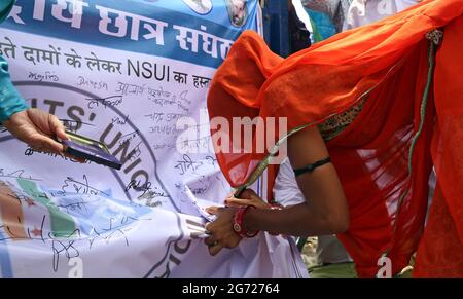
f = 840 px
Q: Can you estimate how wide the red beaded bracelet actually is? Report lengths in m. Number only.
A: 0.06
